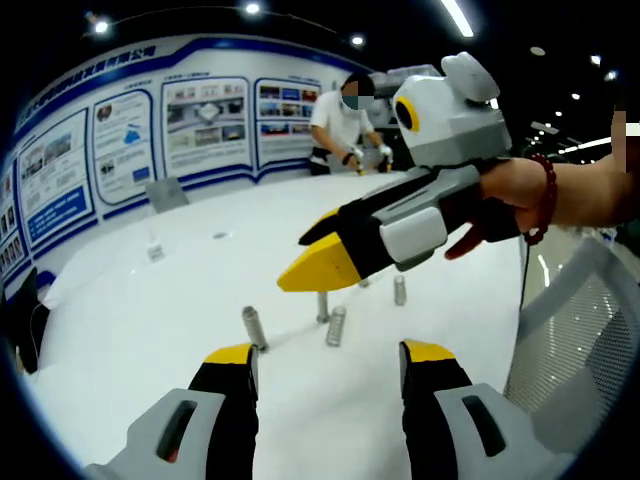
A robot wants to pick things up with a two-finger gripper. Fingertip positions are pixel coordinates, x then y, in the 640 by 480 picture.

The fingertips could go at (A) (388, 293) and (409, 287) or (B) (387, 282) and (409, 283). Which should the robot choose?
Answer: B

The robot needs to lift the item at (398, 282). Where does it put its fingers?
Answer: [[386, 289], [411, 290]]

